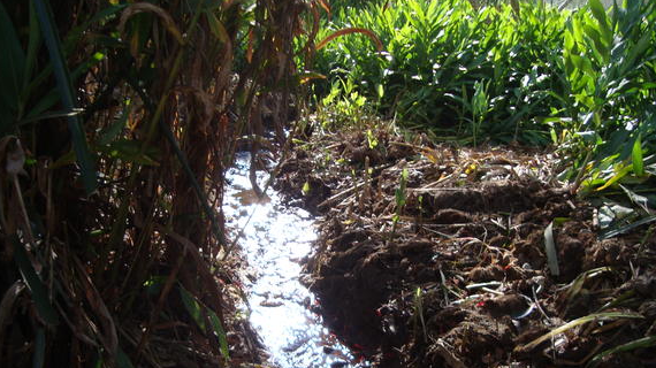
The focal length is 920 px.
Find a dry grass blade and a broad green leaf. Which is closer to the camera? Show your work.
Dry grass blade: pixel (578, 323), depth ≈ 274.1 cm
Broad green leaf: pixel (7, 51), depth ≈ 195.1 cm
Comparison: 195.1 < 274.1
Closer to the camera: broad green leaf
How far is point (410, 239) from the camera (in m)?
3.43
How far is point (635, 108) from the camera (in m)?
3.66
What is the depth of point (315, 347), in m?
3.22
